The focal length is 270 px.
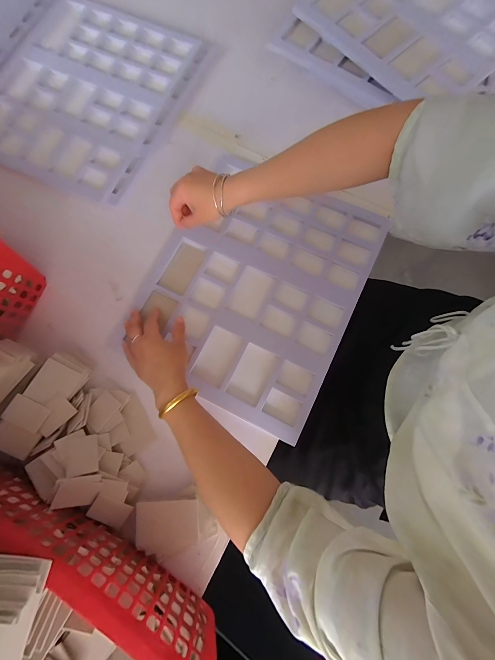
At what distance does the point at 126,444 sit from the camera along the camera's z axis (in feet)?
1.398

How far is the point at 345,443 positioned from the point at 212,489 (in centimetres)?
25.3

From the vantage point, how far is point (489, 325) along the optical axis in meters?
0.252

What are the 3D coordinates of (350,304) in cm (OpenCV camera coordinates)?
(17.4, -4.4, 46.0)

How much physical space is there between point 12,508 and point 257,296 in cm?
42.6

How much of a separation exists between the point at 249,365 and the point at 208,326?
0.309ft

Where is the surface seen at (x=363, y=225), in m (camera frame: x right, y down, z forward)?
(0.212, -0.192, 0.497)

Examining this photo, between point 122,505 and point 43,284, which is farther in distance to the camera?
point 43,284

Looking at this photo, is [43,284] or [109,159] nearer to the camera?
[43,284]

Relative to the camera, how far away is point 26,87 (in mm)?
556

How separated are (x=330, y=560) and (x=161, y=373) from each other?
273mm

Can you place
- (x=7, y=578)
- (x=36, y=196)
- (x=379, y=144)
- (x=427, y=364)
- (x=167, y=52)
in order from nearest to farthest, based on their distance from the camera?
(x=7, y=578) < (x=379, y=144) < (x=427, y=364) < (x=36, y=196) < (x=167, y=52)

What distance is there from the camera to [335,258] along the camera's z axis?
1.575ft

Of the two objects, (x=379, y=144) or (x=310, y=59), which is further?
(x=310, y=59)

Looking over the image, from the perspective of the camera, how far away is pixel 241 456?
0.318 metres

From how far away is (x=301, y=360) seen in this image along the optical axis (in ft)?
1.461

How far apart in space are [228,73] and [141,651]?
0.878 m

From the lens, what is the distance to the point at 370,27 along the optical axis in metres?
0.498

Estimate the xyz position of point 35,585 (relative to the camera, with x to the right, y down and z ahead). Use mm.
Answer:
(-183, 220, 235)

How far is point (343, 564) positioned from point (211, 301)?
1.233ft

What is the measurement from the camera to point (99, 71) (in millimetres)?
555

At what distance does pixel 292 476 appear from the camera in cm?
44.3

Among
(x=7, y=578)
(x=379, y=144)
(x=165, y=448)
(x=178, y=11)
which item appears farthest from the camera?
(x=178, y=11)
